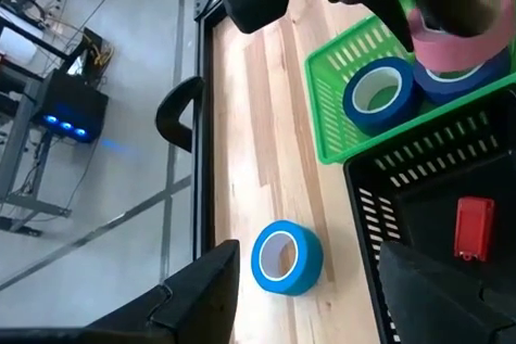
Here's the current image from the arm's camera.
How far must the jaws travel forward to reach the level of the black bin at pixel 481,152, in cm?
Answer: around 13.6 cm
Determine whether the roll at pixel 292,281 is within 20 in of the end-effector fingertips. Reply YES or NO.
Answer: YES
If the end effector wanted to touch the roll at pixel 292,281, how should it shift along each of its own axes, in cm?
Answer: left by 0.6 cm; down by 10.2 cm; forward by 14.3 cm
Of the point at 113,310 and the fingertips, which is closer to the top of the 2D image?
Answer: the fingertips
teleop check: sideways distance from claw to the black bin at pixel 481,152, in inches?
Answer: right by 4.7 in
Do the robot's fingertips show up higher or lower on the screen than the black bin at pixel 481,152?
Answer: lower
